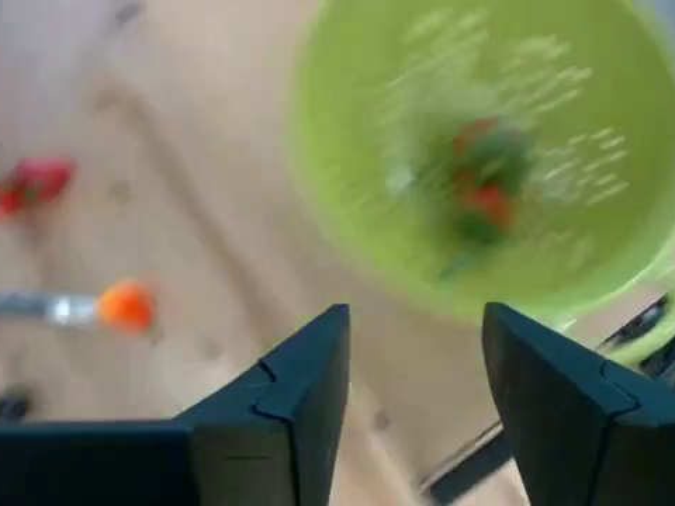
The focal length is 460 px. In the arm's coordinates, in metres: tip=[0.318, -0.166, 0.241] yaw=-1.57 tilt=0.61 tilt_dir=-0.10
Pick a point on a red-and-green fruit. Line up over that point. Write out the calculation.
Red-and-green fruit: pixel (477, 176)
Where the gripper would land: (372, 357)
Error right in the image ~ 0.040 m
Error up in the image ~ 0.080 m
Image right, in the arm's axes = (cos(yaw), sin(yaw)) = (cos(-1.57), sin(-1.57)) = (0.001, -1.000)
Image up, in the arm's axes = (-sin(yaw), cos(yaw)) = (1.000, 0.001)
Move = error right * image right + error up * image up = 0.040 * (0.001, -1.000) + 0.080 * (1.000, 0.001) = (0.080, -0.040) m
New position = tip + move = (0.318, -0.166) + (0.080, -0.040) = (0.398, -0.206) m
Length of the move = sqrt(0.080**2 + (-0.040)**2) = 0.089 m
Lined up before the move (within 0.02 m)? 0.089 >= 0.02, so no
